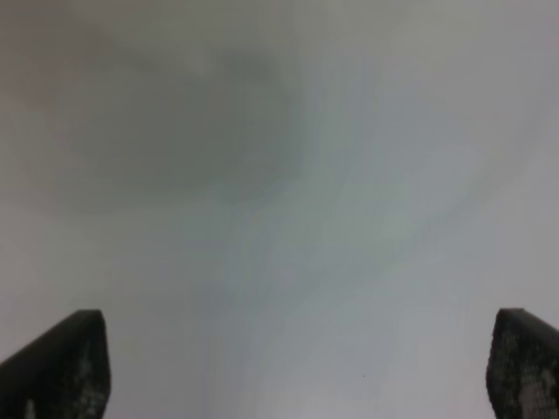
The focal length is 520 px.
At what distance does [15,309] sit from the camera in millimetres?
221

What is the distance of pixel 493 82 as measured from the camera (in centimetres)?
20.7

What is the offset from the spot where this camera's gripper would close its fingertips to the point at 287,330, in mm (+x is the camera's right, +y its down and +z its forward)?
(0, 21, 110)

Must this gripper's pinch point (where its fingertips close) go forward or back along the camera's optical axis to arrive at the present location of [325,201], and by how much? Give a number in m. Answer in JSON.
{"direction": "forward", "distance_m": 0.096}

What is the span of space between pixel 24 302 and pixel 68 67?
0.321 feet

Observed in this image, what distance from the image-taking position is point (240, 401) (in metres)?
0.237

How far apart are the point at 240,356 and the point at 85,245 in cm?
8.1

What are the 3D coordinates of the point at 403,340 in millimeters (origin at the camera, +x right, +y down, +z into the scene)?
(56, 56, 233)

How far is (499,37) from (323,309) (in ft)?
0.422

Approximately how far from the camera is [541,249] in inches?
8.90

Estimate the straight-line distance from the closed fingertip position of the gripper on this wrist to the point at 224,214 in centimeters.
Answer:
10.3

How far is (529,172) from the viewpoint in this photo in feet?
0.712

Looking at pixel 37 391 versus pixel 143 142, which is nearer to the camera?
pixel 37 391

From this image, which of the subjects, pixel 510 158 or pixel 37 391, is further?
pixel 510 158

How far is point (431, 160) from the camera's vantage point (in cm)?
21.3

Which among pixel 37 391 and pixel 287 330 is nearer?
pixel 37 391

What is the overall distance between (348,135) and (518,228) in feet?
0.272

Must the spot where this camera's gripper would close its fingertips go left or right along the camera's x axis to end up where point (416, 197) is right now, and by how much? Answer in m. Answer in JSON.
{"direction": "right", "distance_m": 0.052}

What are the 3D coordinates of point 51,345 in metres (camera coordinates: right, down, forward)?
(-0.042, 0.025, 0.099)

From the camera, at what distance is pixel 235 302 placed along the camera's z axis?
225 mm

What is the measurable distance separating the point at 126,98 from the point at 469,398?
0.197 m

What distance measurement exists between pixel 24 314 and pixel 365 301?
5.66 inches

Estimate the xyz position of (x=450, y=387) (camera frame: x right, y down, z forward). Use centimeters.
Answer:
(7.8, 7.9, 23.9)

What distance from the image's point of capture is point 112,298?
0.729 ft

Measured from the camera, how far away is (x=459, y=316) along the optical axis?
232mm
